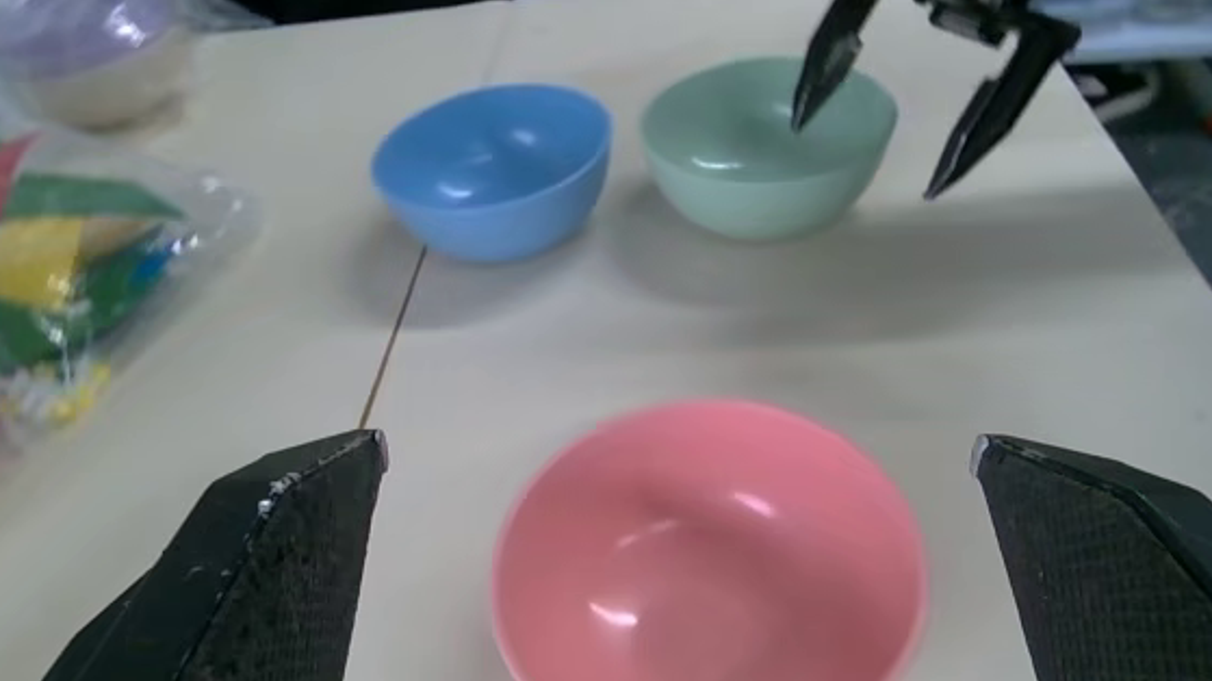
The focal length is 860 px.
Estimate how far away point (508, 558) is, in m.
0.26
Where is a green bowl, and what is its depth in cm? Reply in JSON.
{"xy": [690, 133], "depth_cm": 45.2}
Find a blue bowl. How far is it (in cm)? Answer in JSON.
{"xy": [493, 176], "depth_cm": 46.1}
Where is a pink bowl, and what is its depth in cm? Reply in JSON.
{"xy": [710, 569], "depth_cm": 28.7}
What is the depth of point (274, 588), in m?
0.07
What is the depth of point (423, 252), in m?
0.45
